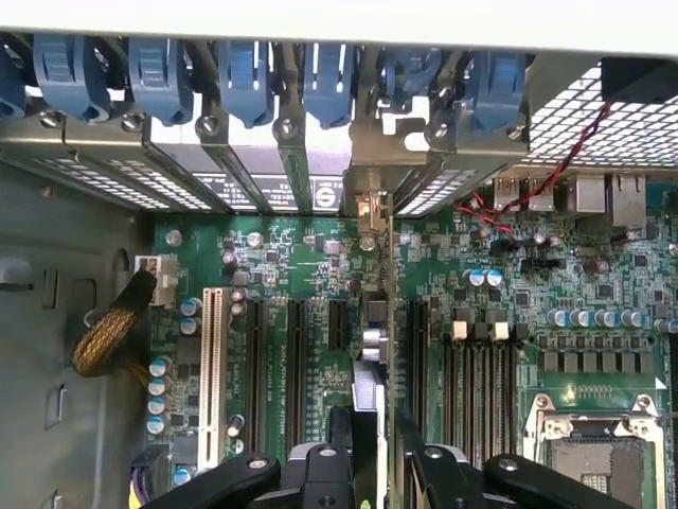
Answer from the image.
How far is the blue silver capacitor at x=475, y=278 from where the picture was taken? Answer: Around 213 millimeters.
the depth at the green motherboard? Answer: Around 220 millimeters.
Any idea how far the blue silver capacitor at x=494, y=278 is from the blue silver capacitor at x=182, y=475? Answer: Around 183 millimeters.
